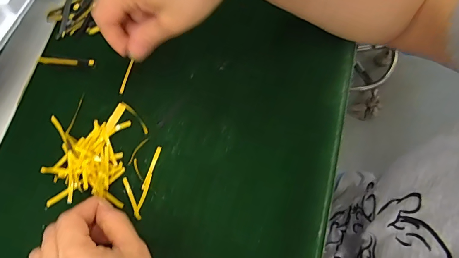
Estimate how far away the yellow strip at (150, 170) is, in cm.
29.0
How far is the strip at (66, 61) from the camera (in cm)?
31.4
